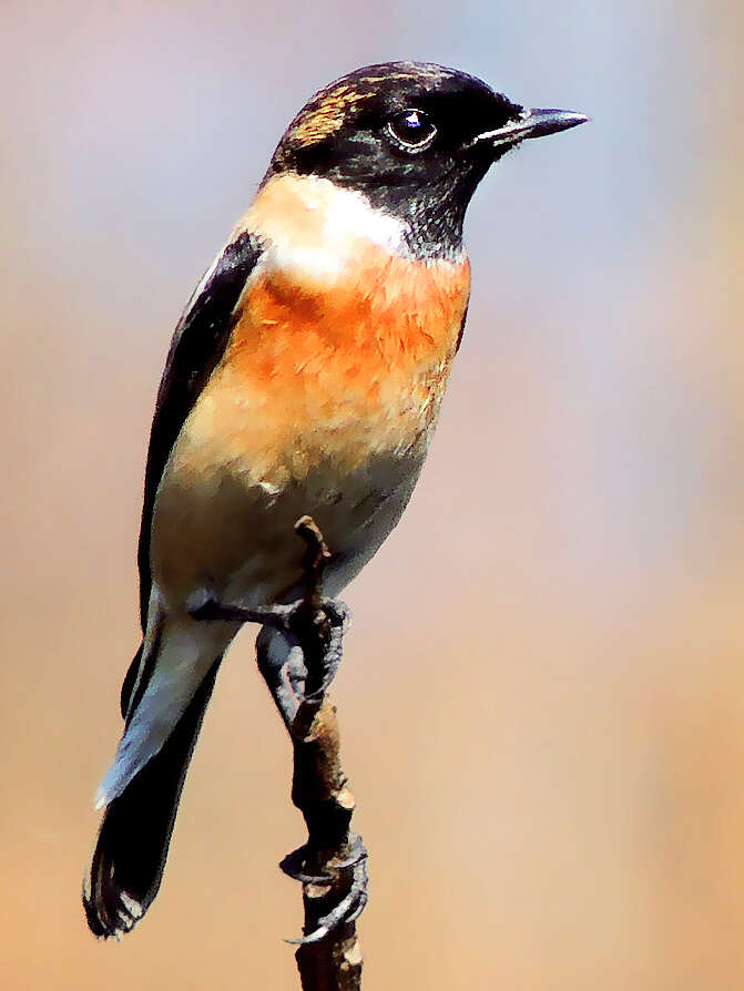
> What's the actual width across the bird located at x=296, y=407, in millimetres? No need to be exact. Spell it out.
thirty-five millimetres
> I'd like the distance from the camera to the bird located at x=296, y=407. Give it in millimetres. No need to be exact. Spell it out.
one hundred ninety-one millimetres
